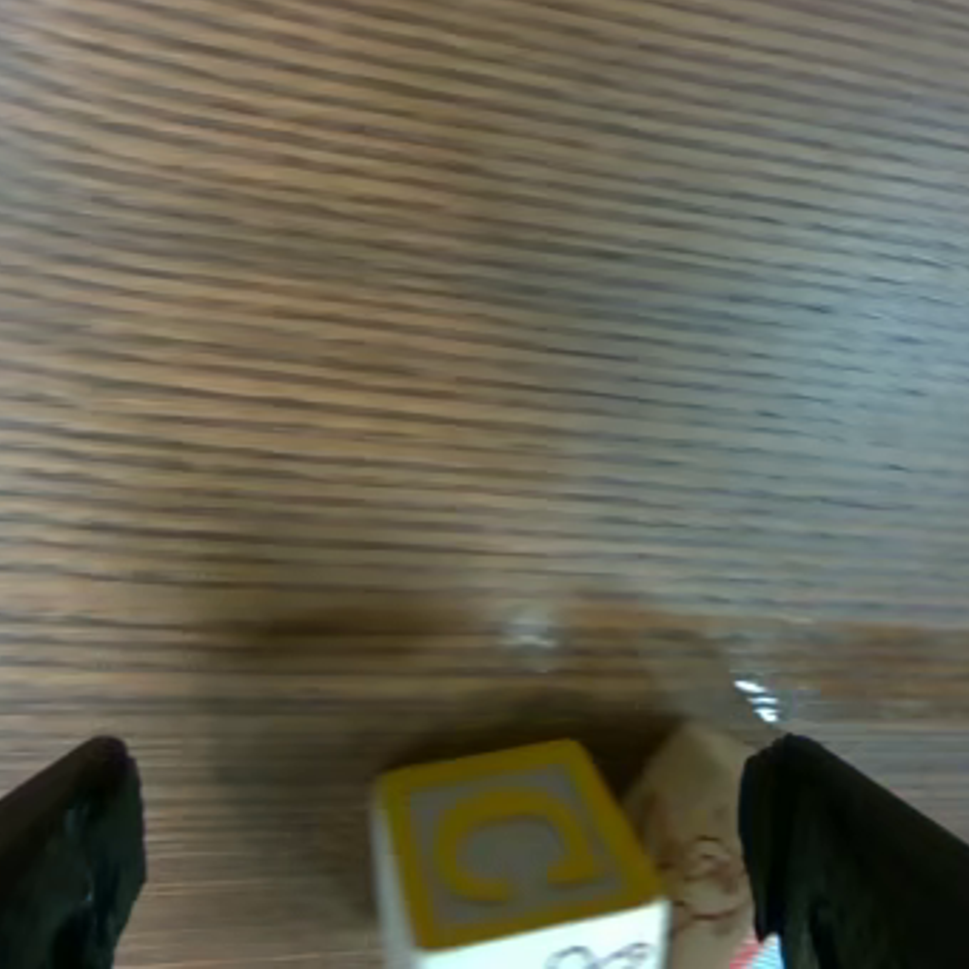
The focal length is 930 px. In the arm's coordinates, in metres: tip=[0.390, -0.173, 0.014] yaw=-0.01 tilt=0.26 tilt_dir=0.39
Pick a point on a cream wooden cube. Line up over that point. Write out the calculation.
Cream wooden cube: pixel (517, 884)
Where the gripper would land: (405, 653)
Gap right in the picture ≈ 0.009 m
Gap up in the picture ≈ -0.019 m
Picture right, in the arm's axes = (cos(yaw), sin(yaw)) = (cos(-0.01), sin(-0.01)) = (1.000, -0.010)
Picture up, in the arm's axes = (-sin(yaw), cos(yaw)) = (0.010, 1.000)
Move = gap right × picture right + gap up × picture up = 0.009 × (1.000, -0.010) + (-0.019) × (0.010, 1.000) = (0.009, -0.019) m
Target = tip + move = (0.390, -0.173) + (0.009, -0.019) = (0.399, -0.192) m
Length of the move = √(0.009² + (-0.019)²) = 0.021 m
Lined up before the move (within 0.02 m)? 0.021 ≥ 0.02, so no
